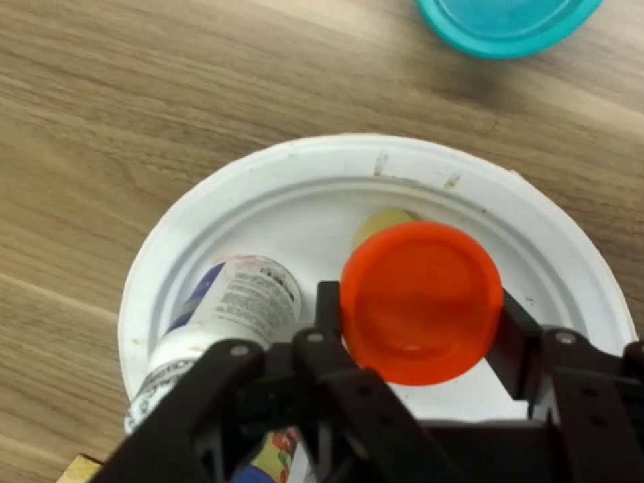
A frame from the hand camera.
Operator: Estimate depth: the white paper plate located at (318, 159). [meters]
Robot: 0.177 m or so.
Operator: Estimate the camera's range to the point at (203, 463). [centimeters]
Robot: Around 8.9 cm.
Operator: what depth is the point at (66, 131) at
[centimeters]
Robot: Its depth is about 21.0 cm.
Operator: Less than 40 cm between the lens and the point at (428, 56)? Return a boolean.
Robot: True
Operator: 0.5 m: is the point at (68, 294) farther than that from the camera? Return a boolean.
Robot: False
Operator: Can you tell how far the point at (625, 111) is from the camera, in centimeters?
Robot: About 17.8 cm.
